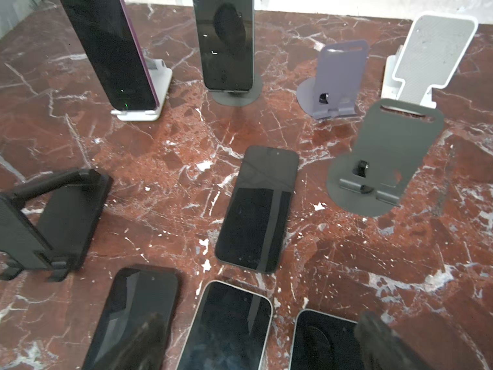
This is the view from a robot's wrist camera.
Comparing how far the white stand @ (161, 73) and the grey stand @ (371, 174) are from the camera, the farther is the white stand.
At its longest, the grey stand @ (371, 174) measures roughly one hundred nineteen millimetres.
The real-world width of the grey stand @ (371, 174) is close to fifty-nine millimetres.
